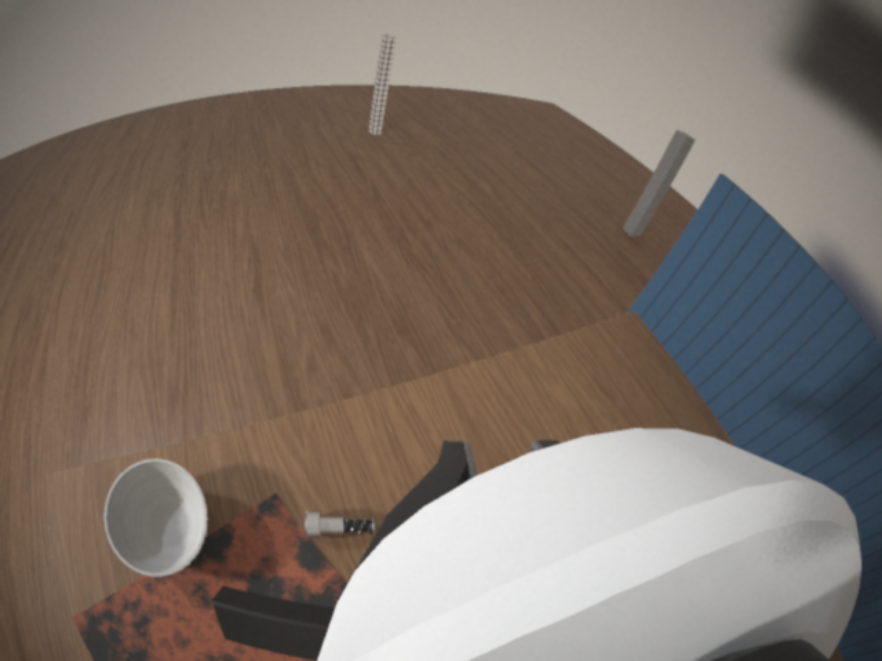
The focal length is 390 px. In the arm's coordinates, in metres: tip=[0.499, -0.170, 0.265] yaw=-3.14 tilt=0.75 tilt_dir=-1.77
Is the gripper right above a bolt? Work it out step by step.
Bolt: at (335, 525)
Where the gripper would land if lowered straight down: (404, 555)
Gap right in the picture ~ -0.076 m
Gap up in the picture ~ 0.022 m
Picture right, in the arm's axes = (cos(yaw), sin(yaw)) = (cos(-3.14), sin(-3.14)) = (-1.000, -0.002)
Picture up, in the arm's axes = (-sin(yaw), cos(yaw)) = (0.002, -1.000)
Move = gap right * picture right + gap up * picture up = -0.076 * (-1.000, -0.002) + 0.022 * (0.002, -1.000) = (0.076, -0.022) m
New position = tip + move = (0.499, -0.170) + (0.076, -0.022) = (0.575, -0.192) m
Distance to move = sqrt(0.076**2 + (-0.022)**2) = 0.079 m
Lined up (within 0.02 m)? 0.079 >= 0.02, so no
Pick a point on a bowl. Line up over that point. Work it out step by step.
Bowl: at (156, 517)
Where the gripper would land if lowered straight down: (404, 555)
Gap right in the picture ~ -0.287 m
Gap up in the picture ~ -0.011 m, after correcting for the viewing angle (in raw pixels, the point is above the landing spot)
Picture right, in the arm's axes = (cos(yaw), sin(yaw)) = (cos(-3.14), sin(-3.14)) = (-1.000, -0.002)
Picture up, in the arm's axes = (-sin(yaw), cos(yaw)) = (0.002, -1.000)
Move = gap right * picture right + gap up * picture up = -0.287 * (-1.000, -0.002) + (-0.011) * (0.002, -1.000) = (0.287, 0.012) m
New position = tip + move = (0.499, -0.170) + (0.287, 0.012) = (0.786, -0.158) m
Distance to move = sqrt(0.287**2 + 0.012**2) = 0.287 m
Lined up before the move (within 0.02 m)? 0.287 >= 0.02, so no
